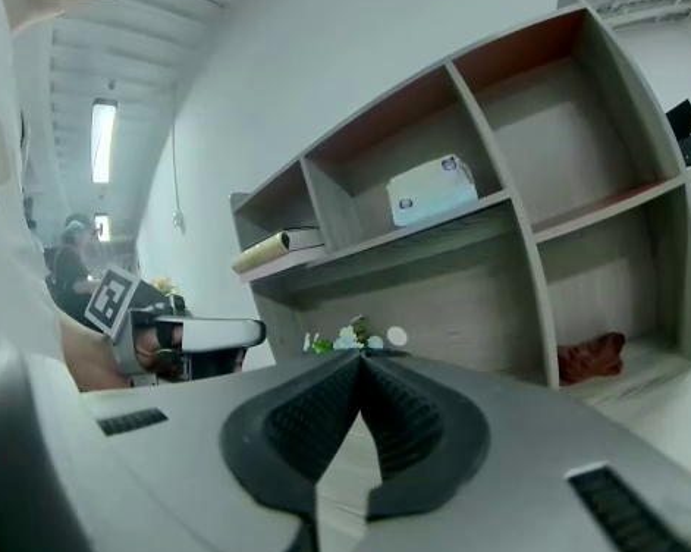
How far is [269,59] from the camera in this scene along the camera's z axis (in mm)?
568

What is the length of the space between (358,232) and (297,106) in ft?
1.478

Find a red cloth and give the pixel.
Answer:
[591,357]

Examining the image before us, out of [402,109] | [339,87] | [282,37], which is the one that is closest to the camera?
[402,109]

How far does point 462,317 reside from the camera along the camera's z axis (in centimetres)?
42.7

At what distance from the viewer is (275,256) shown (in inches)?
18.01

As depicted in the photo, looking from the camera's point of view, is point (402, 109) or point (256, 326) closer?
point (256, 326)

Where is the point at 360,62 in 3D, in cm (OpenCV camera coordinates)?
(2.9, -52.6, 39.5)

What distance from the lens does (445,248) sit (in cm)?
40.6

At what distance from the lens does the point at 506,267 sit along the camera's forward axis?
35.4 cm

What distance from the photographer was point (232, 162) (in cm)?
80.7

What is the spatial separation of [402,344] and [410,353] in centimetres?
2.8

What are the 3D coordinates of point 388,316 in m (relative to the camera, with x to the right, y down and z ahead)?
(0.101, 0.098, 0.529)

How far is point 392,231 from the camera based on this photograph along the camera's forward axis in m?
0.470

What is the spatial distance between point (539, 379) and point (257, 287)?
0.697 meters

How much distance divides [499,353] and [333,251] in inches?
15.69

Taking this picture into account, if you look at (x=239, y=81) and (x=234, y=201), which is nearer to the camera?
(x=234, y=201)

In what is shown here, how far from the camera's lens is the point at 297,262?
438 mm
